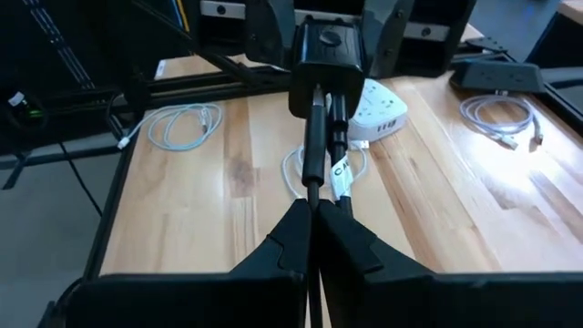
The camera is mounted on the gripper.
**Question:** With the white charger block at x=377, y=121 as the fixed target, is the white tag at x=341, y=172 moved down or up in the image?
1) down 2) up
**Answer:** 2)

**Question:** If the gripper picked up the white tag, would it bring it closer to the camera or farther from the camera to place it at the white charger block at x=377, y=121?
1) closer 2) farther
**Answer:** 2)

